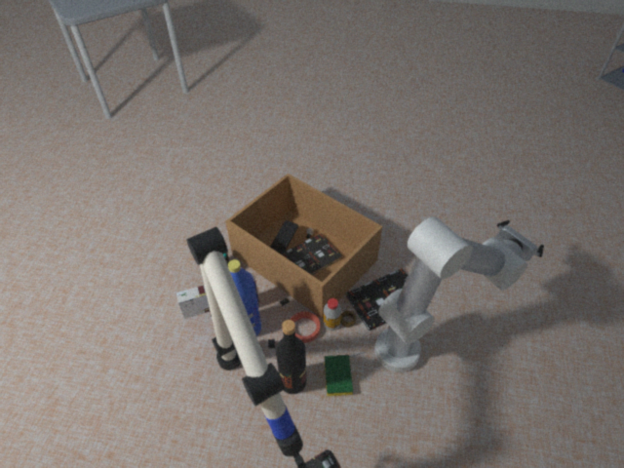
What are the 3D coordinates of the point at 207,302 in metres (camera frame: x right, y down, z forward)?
(-0.321, 0.210, 1.473)

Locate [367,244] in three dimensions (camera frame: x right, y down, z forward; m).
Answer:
(0.170, 0.032, 1.483)

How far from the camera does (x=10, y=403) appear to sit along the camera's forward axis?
1.319 metres

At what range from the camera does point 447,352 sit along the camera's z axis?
140.9 cm

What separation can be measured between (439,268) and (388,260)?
581mm

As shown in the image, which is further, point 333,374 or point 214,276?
point 333,374

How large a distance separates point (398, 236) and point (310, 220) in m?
0.320

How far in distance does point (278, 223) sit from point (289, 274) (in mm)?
341

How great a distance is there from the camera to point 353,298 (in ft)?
4.994

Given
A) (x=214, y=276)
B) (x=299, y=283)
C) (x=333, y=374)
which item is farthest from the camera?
(x=299, y=283)

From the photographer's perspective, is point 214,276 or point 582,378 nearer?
point 214,276

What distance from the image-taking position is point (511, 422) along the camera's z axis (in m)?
1.272

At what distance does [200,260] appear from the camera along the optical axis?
87.9cm

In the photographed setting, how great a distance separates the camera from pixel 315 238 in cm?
168.8

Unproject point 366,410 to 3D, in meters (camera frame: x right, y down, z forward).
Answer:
(0.146, 0.477, 1.296)

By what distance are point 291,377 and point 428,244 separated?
0.504 metres

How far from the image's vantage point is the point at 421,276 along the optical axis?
1128 millimetres

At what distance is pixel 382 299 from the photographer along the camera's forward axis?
151.9 cm

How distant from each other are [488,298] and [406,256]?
297 mm

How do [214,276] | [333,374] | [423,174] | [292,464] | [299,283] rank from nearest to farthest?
[214,276], [292,464], [333,374], [299,283], [423,174]

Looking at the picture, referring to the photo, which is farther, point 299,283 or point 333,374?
point 299,283

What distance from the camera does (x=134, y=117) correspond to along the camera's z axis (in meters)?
2.211

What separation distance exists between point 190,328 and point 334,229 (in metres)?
0.584
